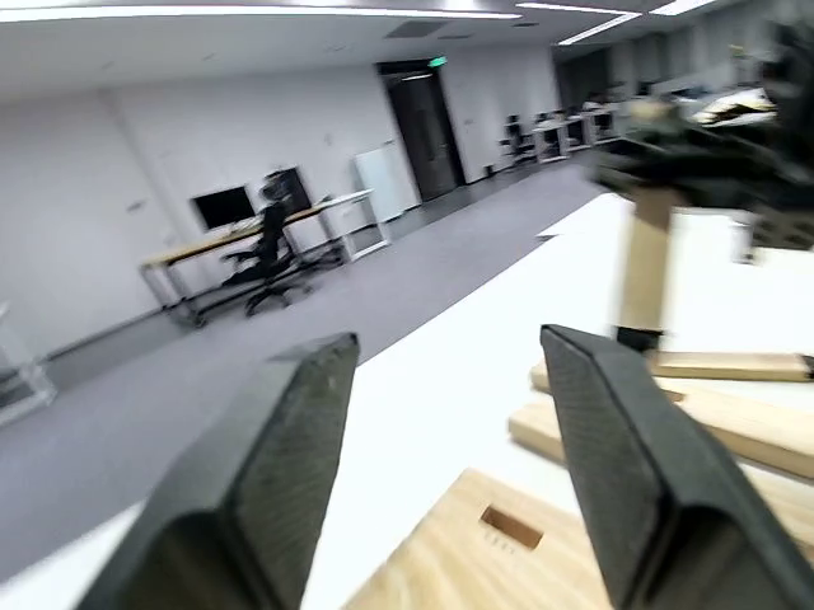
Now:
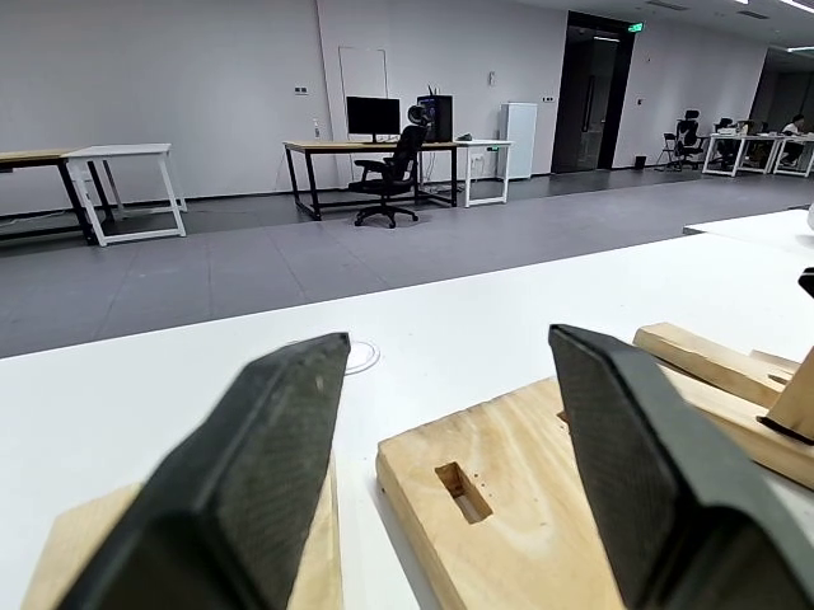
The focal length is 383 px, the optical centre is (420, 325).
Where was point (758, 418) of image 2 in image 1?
hidden
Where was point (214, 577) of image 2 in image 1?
on the gripper
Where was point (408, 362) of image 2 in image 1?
hidden
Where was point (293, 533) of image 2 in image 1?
on the gripper
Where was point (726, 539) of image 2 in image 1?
on the gripper
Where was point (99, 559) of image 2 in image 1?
on the gripper
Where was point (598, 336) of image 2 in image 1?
on the gripper
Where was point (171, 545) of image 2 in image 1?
on the gripper
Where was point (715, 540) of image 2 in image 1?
on the gripper
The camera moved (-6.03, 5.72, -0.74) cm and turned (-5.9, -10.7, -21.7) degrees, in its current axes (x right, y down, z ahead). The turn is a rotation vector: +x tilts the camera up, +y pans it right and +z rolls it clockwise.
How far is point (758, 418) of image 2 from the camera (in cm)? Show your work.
Same point in image 1: hidden, so can't triangulate
Estimated depth ≈ 24.5 cm
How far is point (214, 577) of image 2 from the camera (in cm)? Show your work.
Same point in image 1: it moves with the camera, so can't triangulate
Estimated depth ≈ 5.2 cm
